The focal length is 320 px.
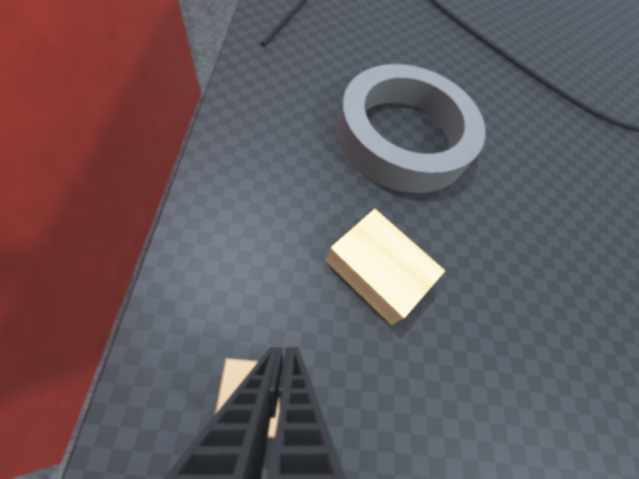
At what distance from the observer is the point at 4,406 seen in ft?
1.736

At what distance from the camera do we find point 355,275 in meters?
0.181

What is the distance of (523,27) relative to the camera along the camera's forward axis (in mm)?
352

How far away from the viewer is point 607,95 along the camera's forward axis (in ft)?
1.037

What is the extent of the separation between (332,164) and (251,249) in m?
0.089

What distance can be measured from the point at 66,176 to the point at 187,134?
1.954 ft

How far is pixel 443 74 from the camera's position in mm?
297

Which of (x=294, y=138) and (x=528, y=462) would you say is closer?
(x=528, y=462)

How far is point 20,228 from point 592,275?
72.8 centimetres

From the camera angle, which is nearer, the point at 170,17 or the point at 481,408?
the point at 481,408

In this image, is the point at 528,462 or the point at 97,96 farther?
the point at 97,96

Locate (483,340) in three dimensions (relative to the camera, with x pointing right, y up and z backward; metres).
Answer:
(0.098, -0.060, -0.191)

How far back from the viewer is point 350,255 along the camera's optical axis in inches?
7.12

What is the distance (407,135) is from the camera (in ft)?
0.843

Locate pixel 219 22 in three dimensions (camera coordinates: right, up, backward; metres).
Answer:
(-0.447, 0.966, -1.424)

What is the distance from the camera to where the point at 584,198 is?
0.252m

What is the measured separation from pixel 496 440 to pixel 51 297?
0.735m
